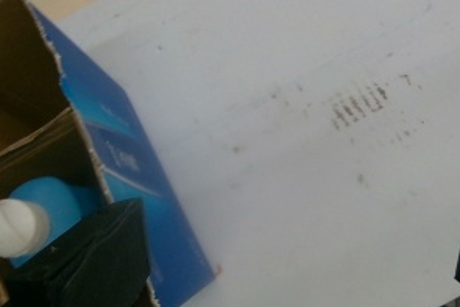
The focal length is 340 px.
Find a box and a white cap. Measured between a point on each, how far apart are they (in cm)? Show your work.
Box: at (7, 131), depth: about 30.7 cm
White cap: at (11, 222), depth: about 18.4 cm
Gap in the image plane: about 12.1 cm
Depth gap = 30.7 - 18.4 = 12.3 cm
Straight-line distance = sqrt(gap in the image plane^2 + depth gap^2) = sqrt(12.1^2 + 12.3^2) = 17.3 cm
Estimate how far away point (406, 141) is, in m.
0.383
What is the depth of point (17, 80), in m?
0.304
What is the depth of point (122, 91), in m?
0.382
